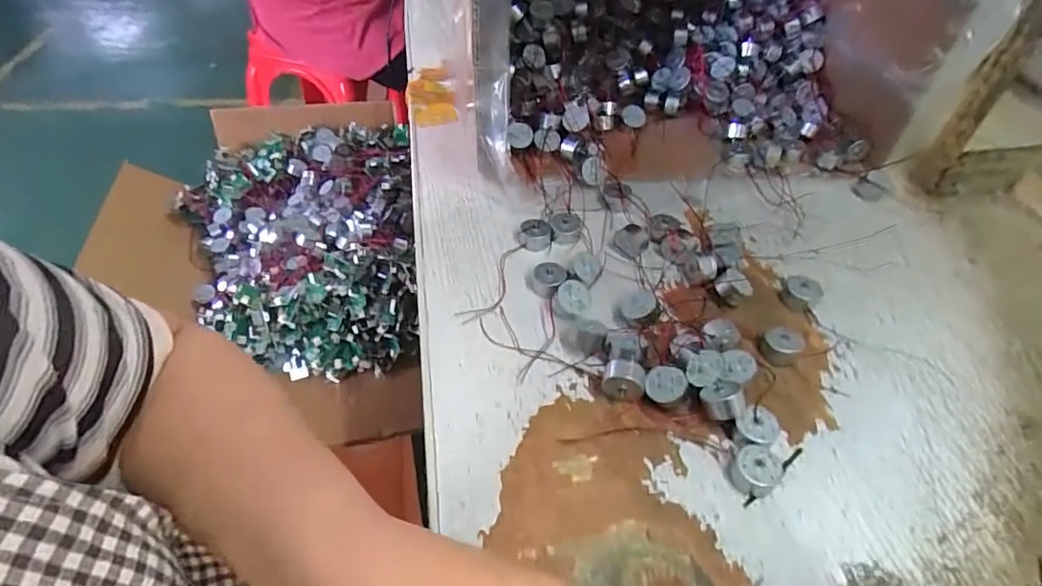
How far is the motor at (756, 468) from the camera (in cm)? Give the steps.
Endpoints: (728, 471), (783, 471)
True span ≈ 2.9 cm
Apparent span = 783 − 728 = 55 px
Focal length ≈ 550 px
Distance = focal length × true span ÷ apparent span = 550 × 2.9 ÷ 55 = 29.0 cm
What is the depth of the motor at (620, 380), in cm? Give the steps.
Endpoints: (601, 379), (645, 379)
True span ≈ 2.6 cm
Apparent span = 645 − 601 = 44 px
Distance = focal length × true span ÷ apparent span = 550 × 2.6 ÷ 44 = 32.5 cm
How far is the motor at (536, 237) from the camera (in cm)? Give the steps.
Endpoints: (517, 234), (552, 234)
True span ≈ 2.7 cm
Apparent span = 552 − 517 = 35 px
Distance = focal length × true span ÷ apparent span = 550 × 2.7 ÷ 35 = 42.4 cm
